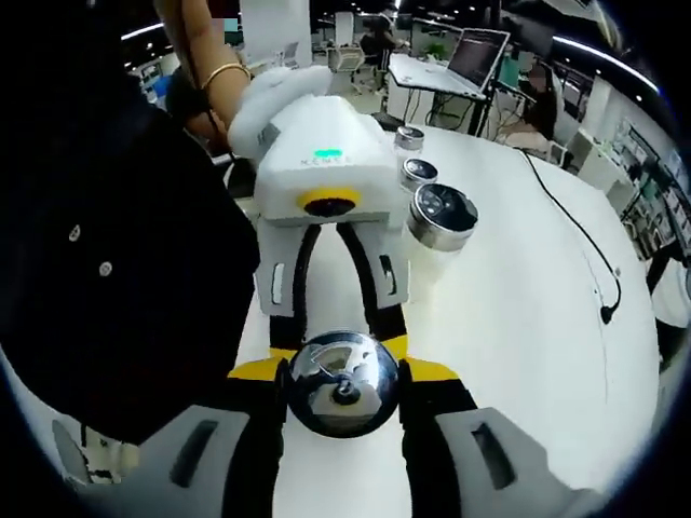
hey which is further back, the shiny metal cap located at (x=343, y=380) or pixel (x=431, y=294)
Answer in a sentence.
Pixel (x=431, y=294) is more distant.
Pixel (x=507, y=274) and pixel (x=441, y=215): which of them is farther from the lens? Answer in a sentence.
The more distant is pixel (x=507, y=274).
How far are pixel (x=431, y=294) and pixel (x=382, y=233) from each other? Tell me briefly.
140 mm or so.
